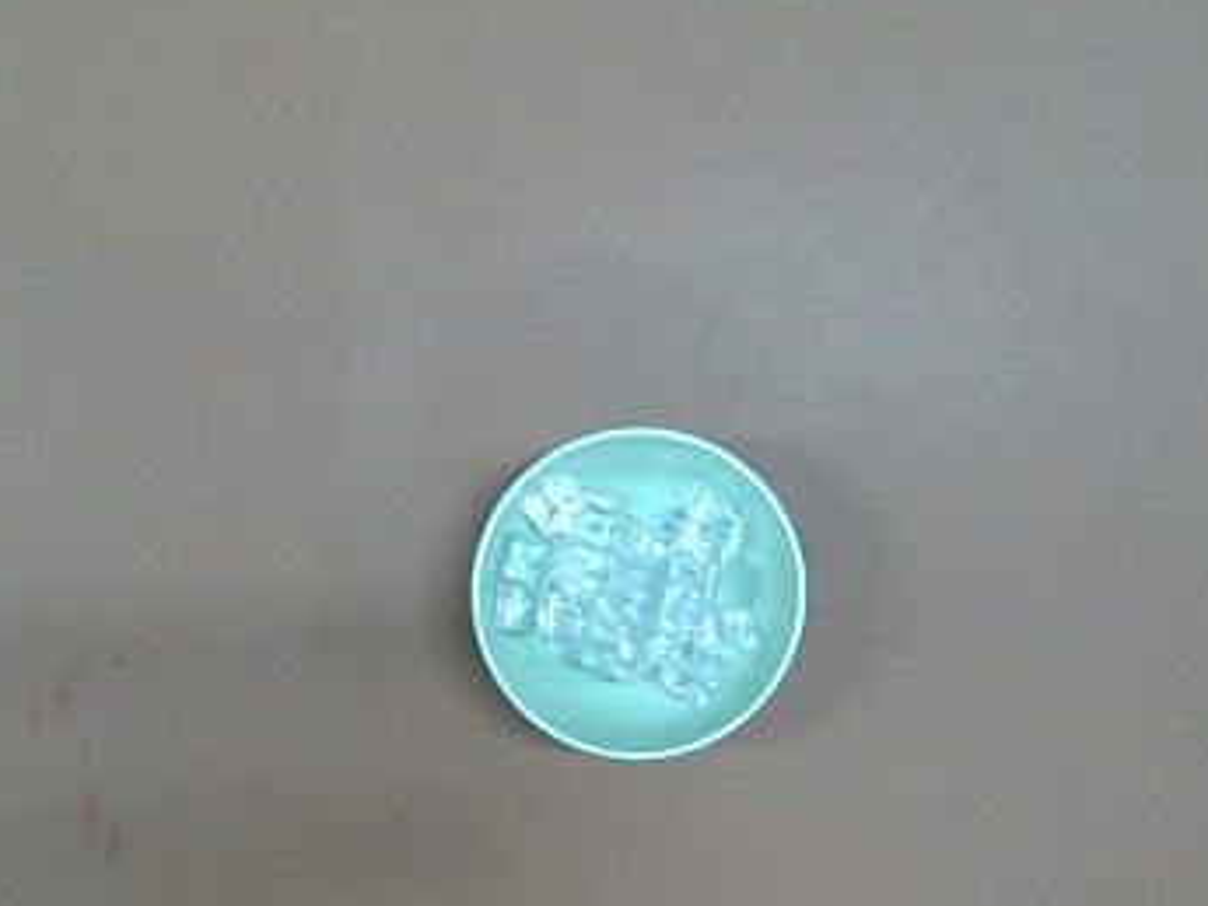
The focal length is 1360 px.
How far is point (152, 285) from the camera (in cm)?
57.8
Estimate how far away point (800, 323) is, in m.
0.580
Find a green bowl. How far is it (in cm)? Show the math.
Position in the image: (656, 466)
Edge pixels: (474, 592), (803, 592)
Size in the image = 803 − 474 = 329 px
Actual size ≈ 13.5 cm
Depth = focal length × actual size ÷ size in the image = 1360 × 13.5 ÷ 329 = 55.8 cm
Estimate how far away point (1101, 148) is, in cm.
56.9
